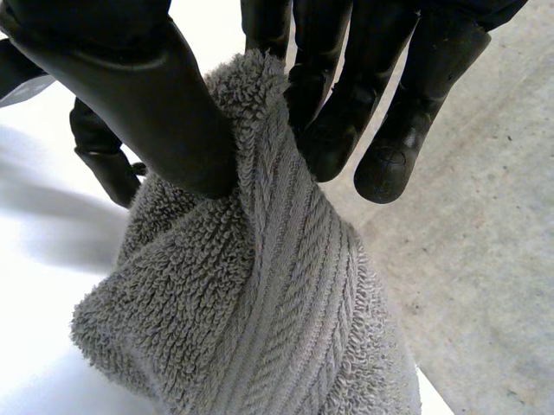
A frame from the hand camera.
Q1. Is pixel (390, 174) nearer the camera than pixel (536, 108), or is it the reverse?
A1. pixel (390, 174)

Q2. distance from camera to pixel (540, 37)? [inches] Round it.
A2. 25 inches

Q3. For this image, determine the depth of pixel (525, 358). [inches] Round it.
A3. 23 inches

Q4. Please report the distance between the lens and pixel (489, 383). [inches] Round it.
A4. 24 inches

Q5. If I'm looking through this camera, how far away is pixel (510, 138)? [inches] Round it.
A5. 25 inches

